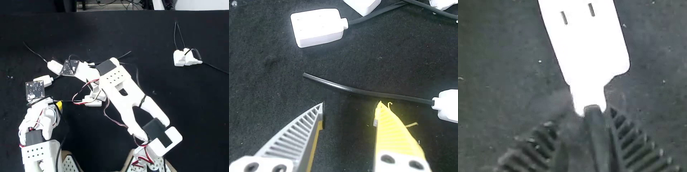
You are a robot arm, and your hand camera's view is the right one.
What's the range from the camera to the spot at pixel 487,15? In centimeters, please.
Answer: 16.8 cm
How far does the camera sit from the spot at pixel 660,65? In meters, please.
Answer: 0.174 m
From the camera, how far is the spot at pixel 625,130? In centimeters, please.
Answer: 11.5 cm
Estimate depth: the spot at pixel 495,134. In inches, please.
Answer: 7.6 in
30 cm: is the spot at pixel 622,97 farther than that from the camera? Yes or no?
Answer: No
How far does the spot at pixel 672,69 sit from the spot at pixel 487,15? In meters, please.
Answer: 0.089 m
